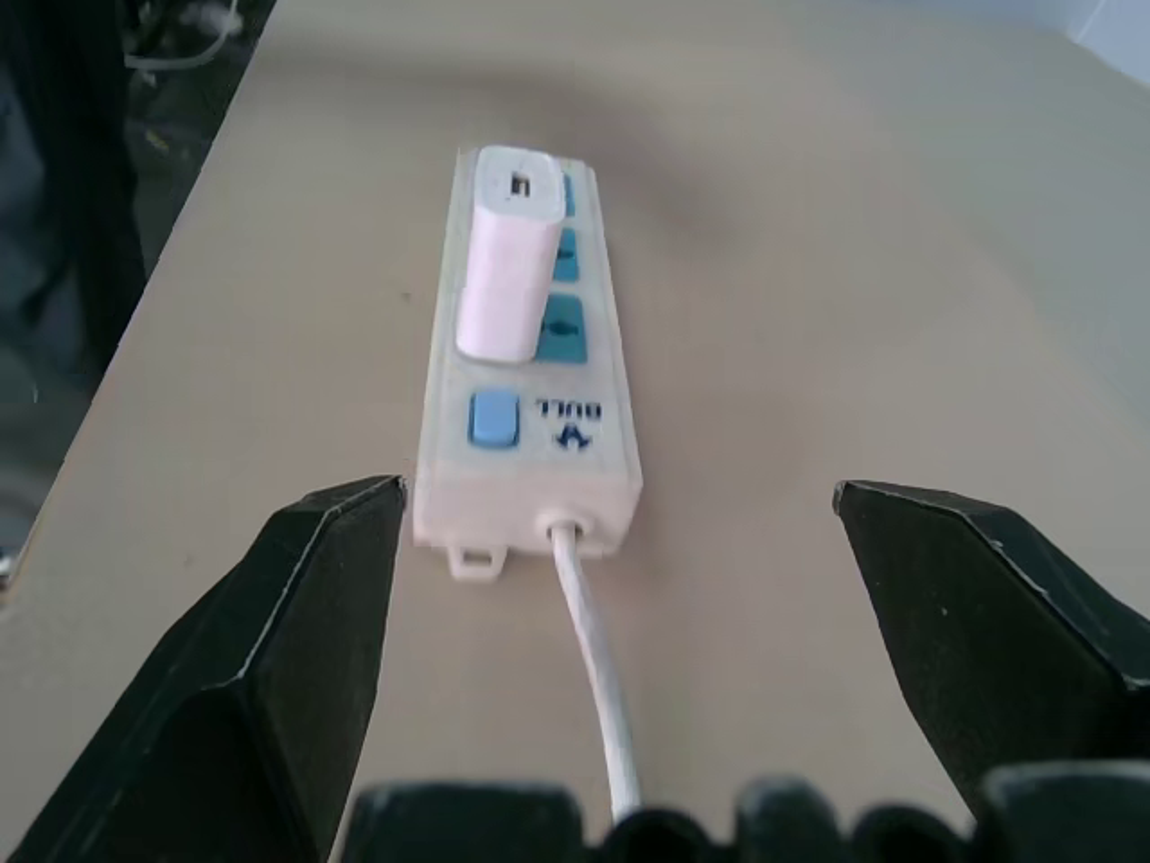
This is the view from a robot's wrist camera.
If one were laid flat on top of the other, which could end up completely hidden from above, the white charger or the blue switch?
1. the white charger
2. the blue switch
2
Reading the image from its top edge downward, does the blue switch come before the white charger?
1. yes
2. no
2
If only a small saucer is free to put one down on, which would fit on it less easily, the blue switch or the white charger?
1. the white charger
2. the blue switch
1
